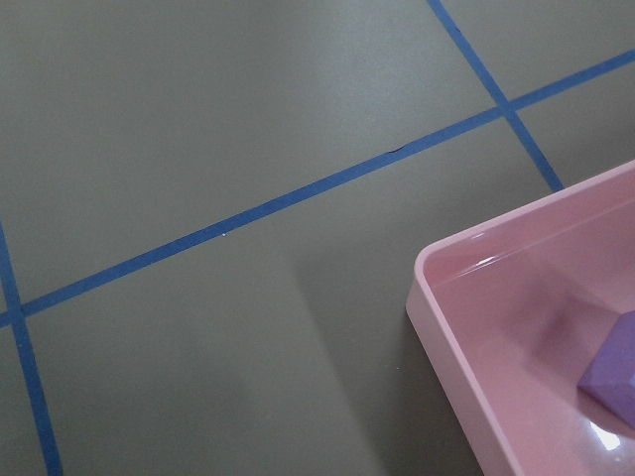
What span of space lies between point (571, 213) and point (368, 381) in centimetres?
17.2

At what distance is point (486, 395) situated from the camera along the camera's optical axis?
30.7 cm

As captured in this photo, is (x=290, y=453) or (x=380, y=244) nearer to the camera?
(x=290, y=453)

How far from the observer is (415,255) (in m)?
0.337

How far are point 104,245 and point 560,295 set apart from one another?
333 millimetres

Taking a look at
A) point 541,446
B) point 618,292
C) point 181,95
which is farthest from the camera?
point 181,95

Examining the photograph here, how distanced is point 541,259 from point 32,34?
18.01 inches

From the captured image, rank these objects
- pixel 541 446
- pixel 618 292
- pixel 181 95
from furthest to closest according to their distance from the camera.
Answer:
pixel 181 95
pixel 618 292
pixel 541 446

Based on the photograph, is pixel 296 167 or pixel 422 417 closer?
pixel 422 417

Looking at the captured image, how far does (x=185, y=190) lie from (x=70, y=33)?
0.607 ft

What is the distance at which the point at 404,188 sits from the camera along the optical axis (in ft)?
1.154

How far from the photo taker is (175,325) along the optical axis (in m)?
0.327

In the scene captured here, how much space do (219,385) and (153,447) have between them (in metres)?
0.058

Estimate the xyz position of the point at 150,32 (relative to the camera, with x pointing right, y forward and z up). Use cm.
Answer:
(-14.4, 39.6, 17.9)

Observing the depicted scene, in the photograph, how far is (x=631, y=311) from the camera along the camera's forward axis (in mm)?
313

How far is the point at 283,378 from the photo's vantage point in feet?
1.036

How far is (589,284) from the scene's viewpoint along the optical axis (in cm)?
32.6

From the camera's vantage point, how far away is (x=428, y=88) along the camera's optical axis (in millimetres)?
375

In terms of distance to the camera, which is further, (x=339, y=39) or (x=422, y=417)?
(x=339, y=39)

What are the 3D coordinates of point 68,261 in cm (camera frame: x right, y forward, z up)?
(-18.5, 34.2, -1.6)

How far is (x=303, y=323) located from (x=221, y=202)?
111 millimetres

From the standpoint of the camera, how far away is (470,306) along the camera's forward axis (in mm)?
324

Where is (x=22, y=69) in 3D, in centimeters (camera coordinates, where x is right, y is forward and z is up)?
(-25.0, 38.8, 14.4)
